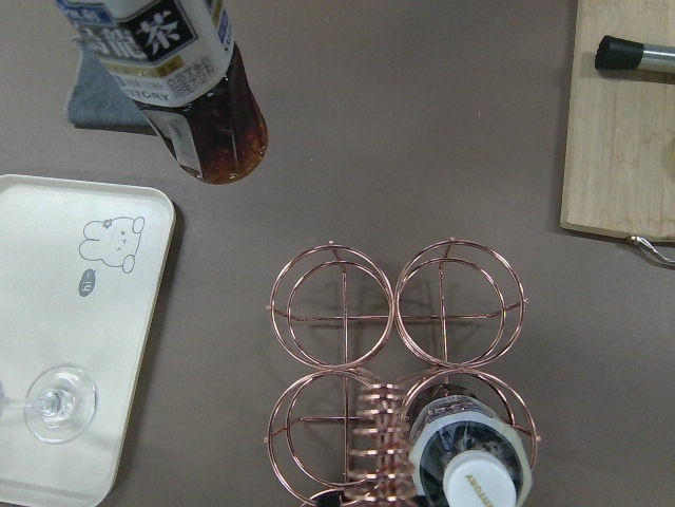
### What distance is the spot at pixel (267, 298) from the camera at?
Relative to the camera, the spot at pixel (267, 298) sits at a depth of 47.5 cm.

### Looking at this photo, is the spot at pixel (605, 452) farther from the camera than the spot at pixel (375, 56)? Reply YES or NO.
NO.

### What's the distance to the spot at pixel (447, 313) from the camera position?
The camera sees the spot at pixel (447, 313) at a depth of 45.8 cm.

### Between the spot at pixel (169, 444) and the spot at pixel (29, 121), which is at greater depth?
As for the spot at pixel (169, 444) and the spot at pixel (29, 121), the farther away is the spot at pixel (29, 121).

